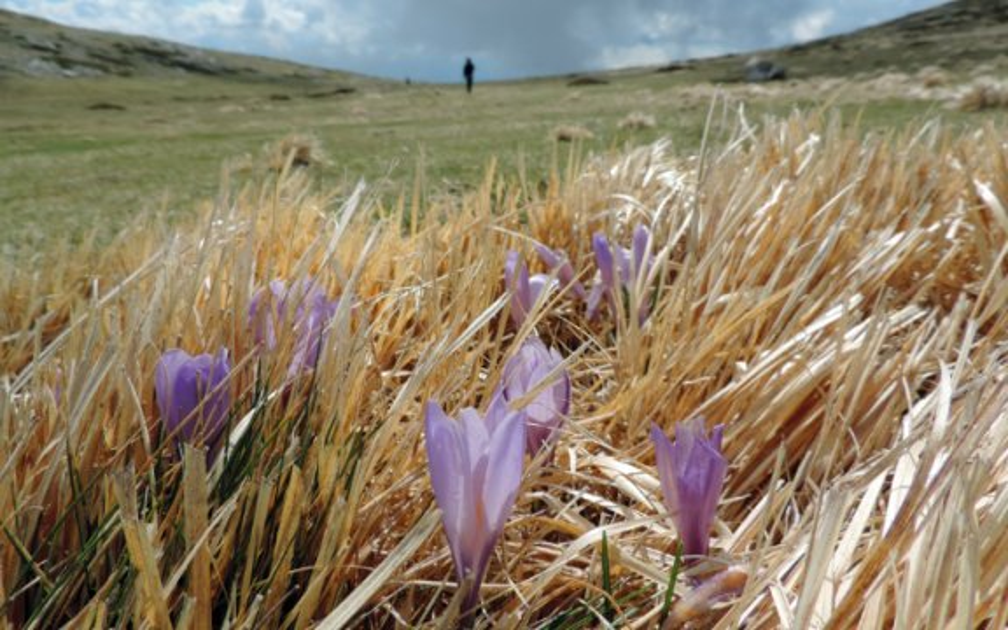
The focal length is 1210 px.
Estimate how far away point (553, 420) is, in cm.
32.1
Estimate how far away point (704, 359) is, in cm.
36.5
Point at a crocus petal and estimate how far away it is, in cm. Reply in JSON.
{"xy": [447, 471], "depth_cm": 28.1}
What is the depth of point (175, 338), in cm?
34.4
